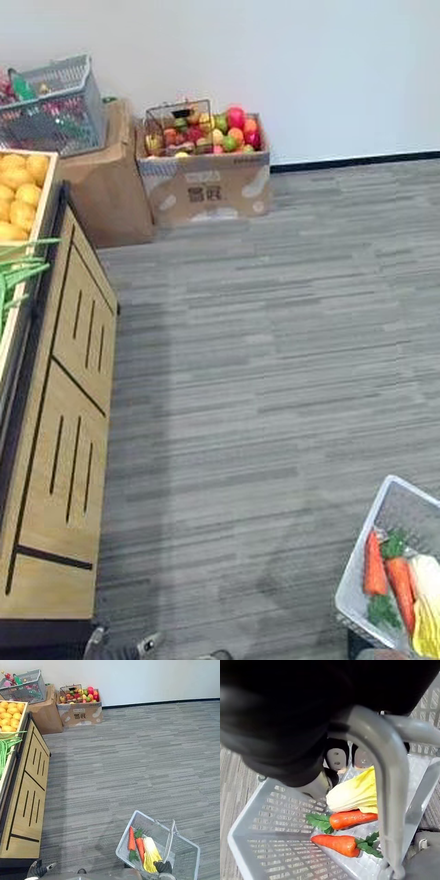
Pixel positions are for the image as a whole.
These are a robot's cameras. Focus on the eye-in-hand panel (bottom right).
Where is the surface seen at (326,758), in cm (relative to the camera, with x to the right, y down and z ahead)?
(-0.2, -0.8, 10.5)

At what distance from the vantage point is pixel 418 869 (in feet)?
0.553

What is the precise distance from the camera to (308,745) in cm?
6.5

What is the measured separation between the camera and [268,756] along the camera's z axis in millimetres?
63

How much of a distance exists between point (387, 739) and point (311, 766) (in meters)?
0.041

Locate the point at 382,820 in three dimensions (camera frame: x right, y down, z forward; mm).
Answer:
(28, 27, 72)

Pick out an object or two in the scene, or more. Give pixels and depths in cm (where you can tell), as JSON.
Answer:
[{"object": "grey plastic basket", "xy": [271, 816], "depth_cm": 30.9}, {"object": "basket handle", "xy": [388, 774], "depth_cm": 5.8}, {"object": "pale yellow cabbage", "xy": [353, 792]}]

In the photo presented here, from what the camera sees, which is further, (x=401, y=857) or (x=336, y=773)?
(x=336, y=773)

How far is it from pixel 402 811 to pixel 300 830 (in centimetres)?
34.8

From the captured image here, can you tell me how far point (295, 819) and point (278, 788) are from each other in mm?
98

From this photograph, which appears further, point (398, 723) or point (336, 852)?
point (336, 852)

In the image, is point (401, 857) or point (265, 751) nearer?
point (265, 751)

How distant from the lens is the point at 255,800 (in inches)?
11.08

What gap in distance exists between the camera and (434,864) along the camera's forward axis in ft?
0.571

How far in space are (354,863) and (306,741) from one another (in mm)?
355

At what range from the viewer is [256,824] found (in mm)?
289

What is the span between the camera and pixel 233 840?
0.252 m

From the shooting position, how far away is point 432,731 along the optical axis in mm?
72
